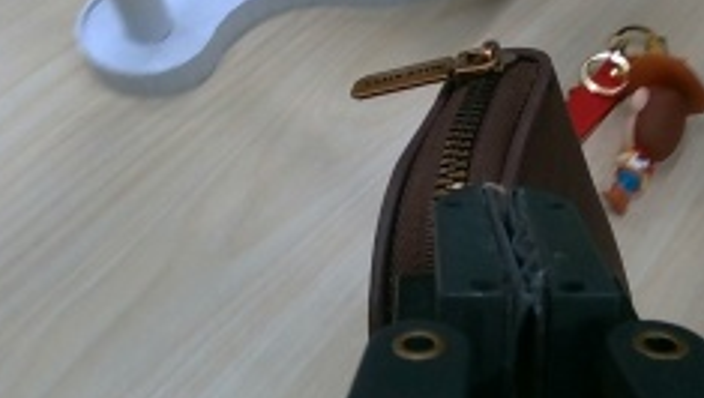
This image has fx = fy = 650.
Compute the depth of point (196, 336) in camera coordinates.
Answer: approx. 9.6 in
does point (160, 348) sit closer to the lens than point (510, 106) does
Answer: no
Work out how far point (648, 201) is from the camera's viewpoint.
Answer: approx. 10.7 in
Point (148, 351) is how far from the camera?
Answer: approx. 9.5 in
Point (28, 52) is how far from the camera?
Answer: approx. 12.1 in
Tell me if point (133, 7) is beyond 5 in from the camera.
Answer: yes
